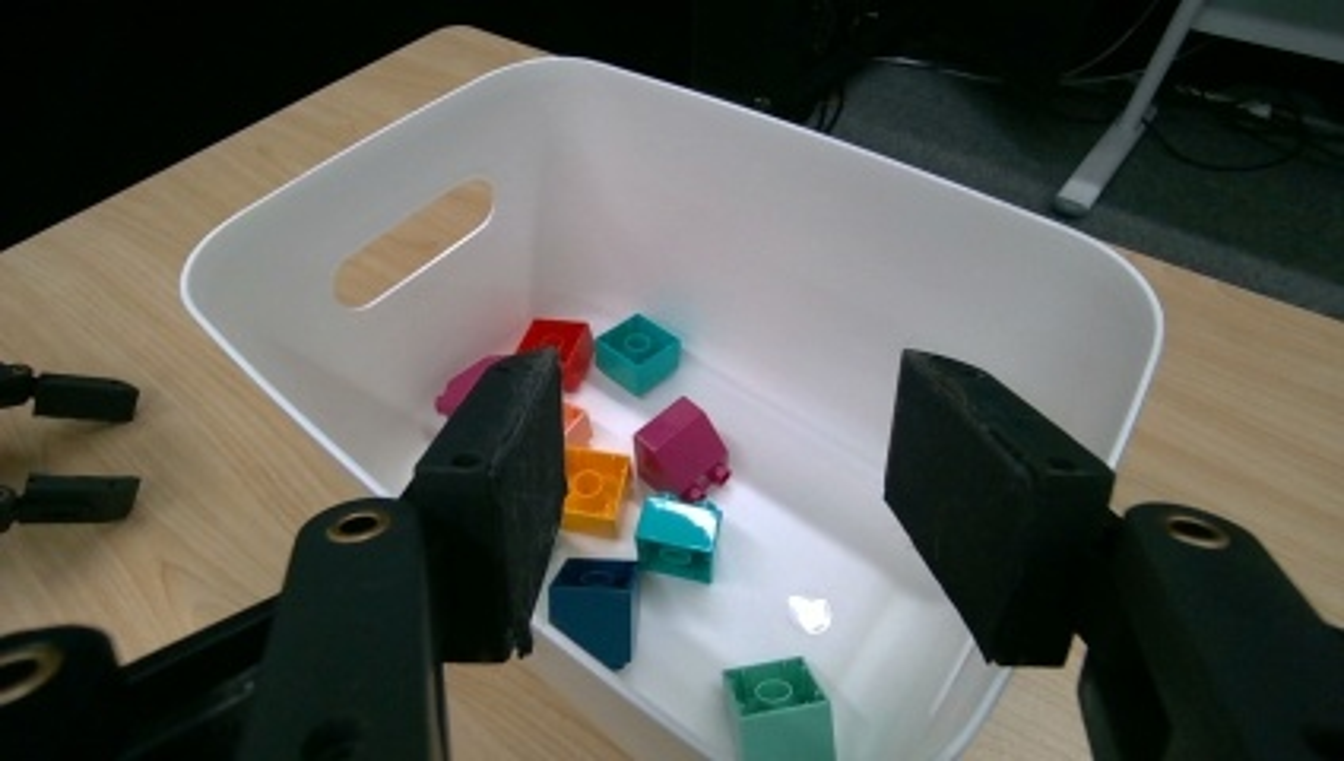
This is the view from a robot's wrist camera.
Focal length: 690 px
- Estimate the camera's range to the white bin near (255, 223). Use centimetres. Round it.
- About 23 cm.
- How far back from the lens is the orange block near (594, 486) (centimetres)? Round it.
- About 30 cm.
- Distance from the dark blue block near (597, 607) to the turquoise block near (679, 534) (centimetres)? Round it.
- About 4 cm.
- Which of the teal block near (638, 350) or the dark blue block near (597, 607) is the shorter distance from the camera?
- The dark blue block.
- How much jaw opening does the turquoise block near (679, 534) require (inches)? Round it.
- About 1 in.
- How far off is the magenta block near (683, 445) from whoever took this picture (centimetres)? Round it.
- About 30 cm.
